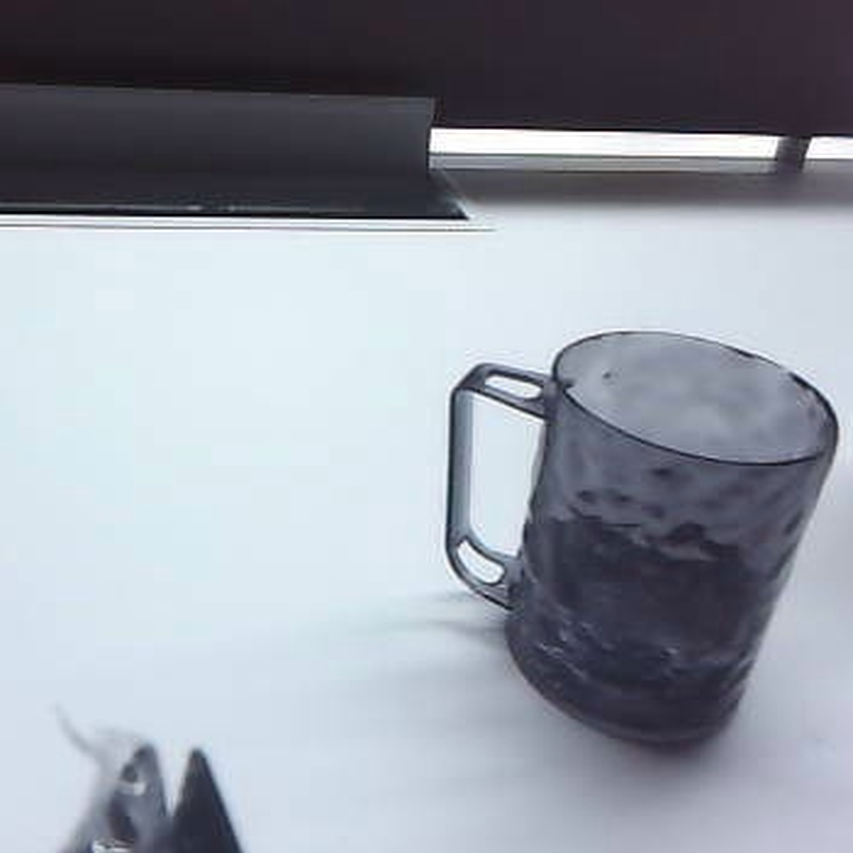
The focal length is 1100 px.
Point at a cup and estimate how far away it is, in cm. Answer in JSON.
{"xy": [681, 469], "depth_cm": 28.3}
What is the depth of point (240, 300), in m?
0.573
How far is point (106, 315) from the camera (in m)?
0.547
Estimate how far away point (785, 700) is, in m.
0.343
